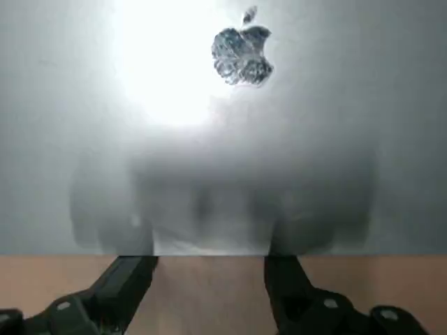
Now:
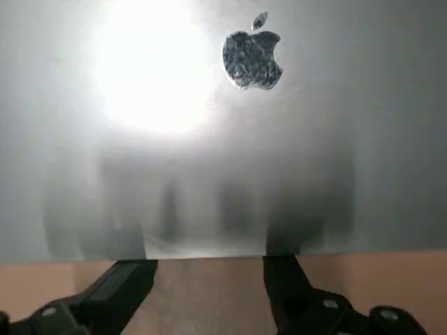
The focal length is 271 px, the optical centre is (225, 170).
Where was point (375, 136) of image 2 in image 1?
out of view
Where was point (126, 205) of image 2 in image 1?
out of view
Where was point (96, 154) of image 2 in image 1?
out of view
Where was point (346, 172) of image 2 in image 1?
out of view
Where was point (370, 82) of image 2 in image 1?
out of view
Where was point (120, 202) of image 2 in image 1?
out of view
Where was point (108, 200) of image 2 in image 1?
out of view
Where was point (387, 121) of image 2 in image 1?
out of view
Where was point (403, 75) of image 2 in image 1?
out of view
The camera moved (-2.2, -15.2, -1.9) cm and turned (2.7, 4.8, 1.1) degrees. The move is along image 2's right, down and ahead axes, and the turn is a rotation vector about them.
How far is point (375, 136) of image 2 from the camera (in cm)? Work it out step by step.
Same point in image 1: out of view, so can't triangulate
Estimated depth ≈ 12.1 cm
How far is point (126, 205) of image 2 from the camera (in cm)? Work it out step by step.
Same point in image 1: out of view, so can't triangulate
Estimated depth ≈ 13.2 cm
